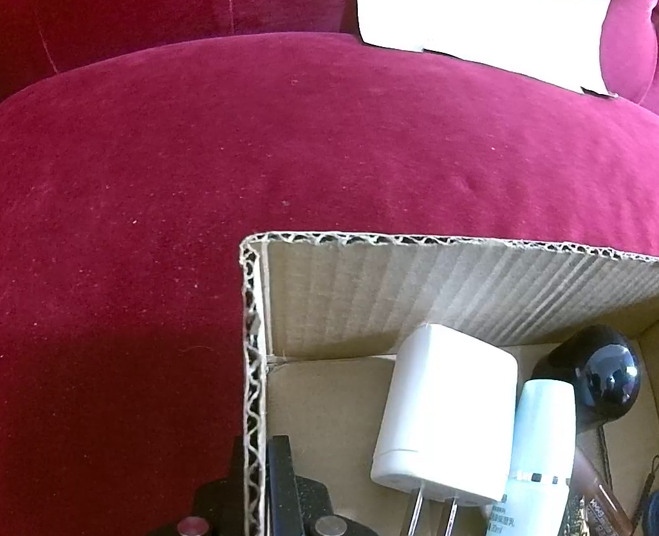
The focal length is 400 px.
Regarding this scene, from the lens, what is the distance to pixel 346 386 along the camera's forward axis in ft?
0.489

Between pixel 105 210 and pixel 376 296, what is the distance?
0.488 ft

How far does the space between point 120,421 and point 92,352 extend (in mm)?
35

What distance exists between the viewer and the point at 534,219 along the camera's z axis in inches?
8.29

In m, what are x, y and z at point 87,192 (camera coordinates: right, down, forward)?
(-0.134, -0.048, 0.193)

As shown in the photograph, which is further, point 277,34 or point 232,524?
point 277,34

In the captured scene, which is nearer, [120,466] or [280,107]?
[120,466]

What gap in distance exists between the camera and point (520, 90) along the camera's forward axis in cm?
30.3

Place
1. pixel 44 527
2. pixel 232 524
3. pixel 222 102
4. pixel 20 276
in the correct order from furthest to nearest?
pixel 222 102, pixel 20 276, pixel 44 527, pixel 232 524

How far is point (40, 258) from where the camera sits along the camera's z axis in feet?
0.547

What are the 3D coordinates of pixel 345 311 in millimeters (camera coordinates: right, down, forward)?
(5, 15, 135)

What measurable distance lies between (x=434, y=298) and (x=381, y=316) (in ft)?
0.065

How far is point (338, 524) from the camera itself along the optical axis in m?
0.070

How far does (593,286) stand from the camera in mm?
139

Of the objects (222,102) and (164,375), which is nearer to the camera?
(164,375)

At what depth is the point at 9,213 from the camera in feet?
0.603

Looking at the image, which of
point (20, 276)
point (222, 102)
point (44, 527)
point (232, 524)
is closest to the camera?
point (232, 524)

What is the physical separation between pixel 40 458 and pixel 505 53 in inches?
18.03

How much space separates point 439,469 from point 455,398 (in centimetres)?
2.4

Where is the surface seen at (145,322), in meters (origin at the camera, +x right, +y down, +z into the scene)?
(-0.078, 0.022, 0.154)

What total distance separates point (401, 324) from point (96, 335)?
12.8cm

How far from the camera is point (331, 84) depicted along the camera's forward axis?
265 millimetres

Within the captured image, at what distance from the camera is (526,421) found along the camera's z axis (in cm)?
12.6
